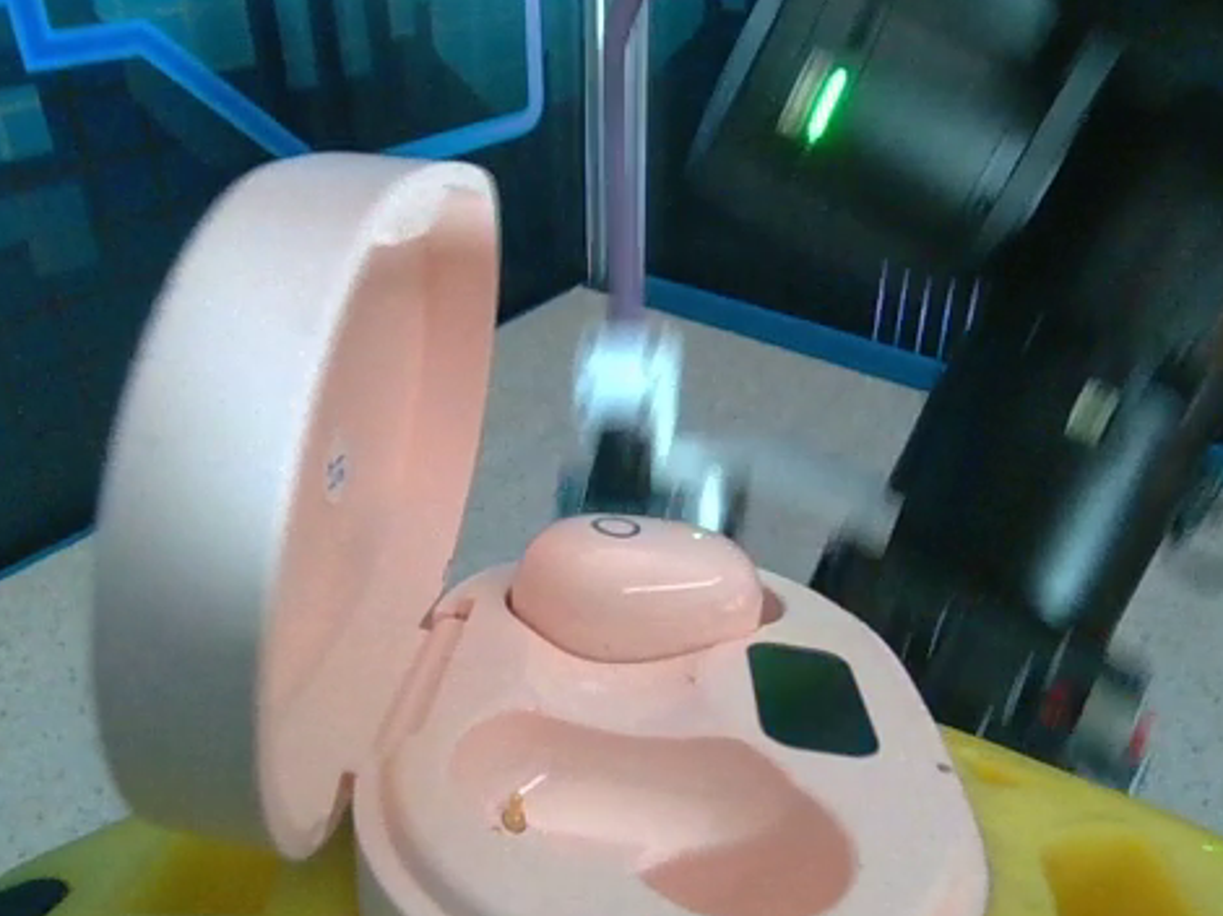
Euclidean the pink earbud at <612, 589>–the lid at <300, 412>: 4.0 centimeters
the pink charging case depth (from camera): 6.1 centimeters
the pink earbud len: 2.1 centimeters
